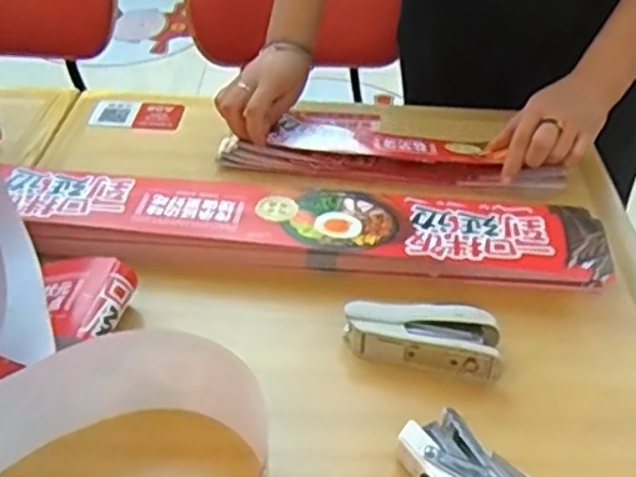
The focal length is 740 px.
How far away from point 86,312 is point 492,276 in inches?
12.77

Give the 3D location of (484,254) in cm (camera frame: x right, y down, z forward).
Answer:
(13.8, 1.3, 62.1)

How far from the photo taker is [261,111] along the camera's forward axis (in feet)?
2.410

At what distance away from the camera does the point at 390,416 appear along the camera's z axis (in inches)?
21.16

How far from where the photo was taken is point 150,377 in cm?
49.2

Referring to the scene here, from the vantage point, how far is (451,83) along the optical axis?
98.2 centimetres

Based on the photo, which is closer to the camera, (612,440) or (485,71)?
(612,440)

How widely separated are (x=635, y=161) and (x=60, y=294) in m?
0.686

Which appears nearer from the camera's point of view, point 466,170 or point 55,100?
point 466,170

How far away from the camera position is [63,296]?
1.854 feet

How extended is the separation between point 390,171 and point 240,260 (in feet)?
0.700

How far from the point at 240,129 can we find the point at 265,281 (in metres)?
0.189

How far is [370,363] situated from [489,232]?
0.545 ft

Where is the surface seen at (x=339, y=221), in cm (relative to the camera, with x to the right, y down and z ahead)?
(1.8, -1.5, 64.9)

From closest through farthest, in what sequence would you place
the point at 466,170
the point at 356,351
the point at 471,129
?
the point at 356,351 → the point at 466,170 → the point at 471,129

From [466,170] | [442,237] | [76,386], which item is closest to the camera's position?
[76,386]

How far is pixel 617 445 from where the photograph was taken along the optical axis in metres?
0.517

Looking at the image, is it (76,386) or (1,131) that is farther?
(1,131)

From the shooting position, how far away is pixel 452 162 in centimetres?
75.3

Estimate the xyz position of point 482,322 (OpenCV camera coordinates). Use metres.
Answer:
(0.125, 0.064, 0.564)

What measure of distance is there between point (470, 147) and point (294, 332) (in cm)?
30.6

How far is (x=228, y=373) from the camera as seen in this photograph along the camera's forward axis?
50.4 cm

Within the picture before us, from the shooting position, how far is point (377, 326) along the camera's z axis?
56.5cm
